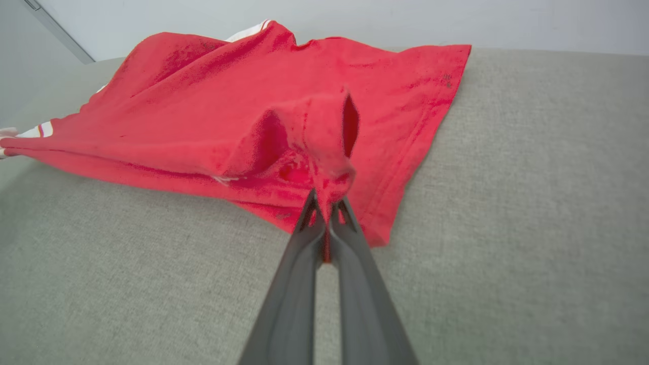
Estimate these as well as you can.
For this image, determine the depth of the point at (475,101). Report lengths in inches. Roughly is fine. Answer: 8 inches
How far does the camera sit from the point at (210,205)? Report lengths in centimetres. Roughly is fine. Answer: 19 centimetres
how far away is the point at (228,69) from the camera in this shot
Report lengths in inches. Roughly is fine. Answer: 12 inches
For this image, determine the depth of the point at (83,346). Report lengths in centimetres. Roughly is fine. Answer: 15 centimetres
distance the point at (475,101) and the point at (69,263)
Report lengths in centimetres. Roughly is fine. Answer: 35 centimetres
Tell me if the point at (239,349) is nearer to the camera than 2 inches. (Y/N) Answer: N
